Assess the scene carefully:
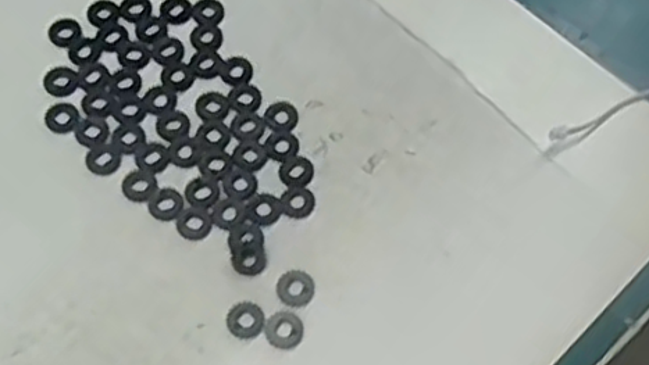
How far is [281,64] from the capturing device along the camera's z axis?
0.290 meters

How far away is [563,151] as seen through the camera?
27.9 centimetres

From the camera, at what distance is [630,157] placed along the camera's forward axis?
0.915ft

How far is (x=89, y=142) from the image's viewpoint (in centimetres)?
27.5

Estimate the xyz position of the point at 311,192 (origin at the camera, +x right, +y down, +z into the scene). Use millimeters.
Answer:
(-4, 3, 269)

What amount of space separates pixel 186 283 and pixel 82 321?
3.1 cm

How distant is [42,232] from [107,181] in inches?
0.97

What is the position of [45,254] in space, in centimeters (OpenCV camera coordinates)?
(-8.2, 2.1, 26.0)

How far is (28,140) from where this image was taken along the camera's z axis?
0.274 metres

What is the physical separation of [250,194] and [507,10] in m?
0.109

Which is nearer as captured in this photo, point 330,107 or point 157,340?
point 157,340

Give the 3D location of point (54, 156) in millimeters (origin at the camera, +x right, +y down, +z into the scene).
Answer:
(-83, -8, 272)

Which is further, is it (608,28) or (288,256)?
(608,28)

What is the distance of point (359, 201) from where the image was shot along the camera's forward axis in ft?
0.880

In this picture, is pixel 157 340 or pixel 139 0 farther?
pixel 139 0

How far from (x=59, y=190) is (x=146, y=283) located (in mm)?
41

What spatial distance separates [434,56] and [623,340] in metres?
0.106

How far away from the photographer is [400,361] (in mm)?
249

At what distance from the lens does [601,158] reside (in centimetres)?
28.0

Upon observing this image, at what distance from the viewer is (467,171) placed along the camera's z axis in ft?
0.901

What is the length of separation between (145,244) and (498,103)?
11.9cm
